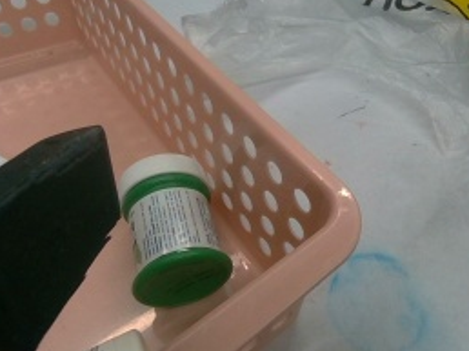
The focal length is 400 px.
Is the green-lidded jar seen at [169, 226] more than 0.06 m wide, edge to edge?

no

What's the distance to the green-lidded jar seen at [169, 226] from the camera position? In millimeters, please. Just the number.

155

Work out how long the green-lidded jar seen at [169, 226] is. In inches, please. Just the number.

2.6

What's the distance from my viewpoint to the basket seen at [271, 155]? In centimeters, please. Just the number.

13.5

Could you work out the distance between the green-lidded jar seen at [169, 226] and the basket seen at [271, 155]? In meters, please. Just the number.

0.053

